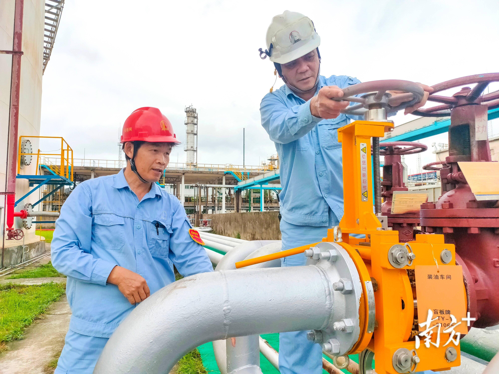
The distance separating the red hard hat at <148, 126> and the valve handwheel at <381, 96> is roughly 1.09 metres.
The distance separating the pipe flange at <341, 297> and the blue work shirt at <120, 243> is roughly 1.03 metres.
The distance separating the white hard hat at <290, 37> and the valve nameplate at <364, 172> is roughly 0.76 metres.
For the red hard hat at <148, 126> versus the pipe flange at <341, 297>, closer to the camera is the pipe flange.
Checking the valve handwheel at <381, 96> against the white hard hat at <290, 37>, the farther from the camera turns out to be the white hard hat.
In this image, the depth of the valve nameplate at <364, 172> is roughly 1.24 metres.
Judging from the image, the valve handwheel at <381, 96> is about 0.26 metres long.
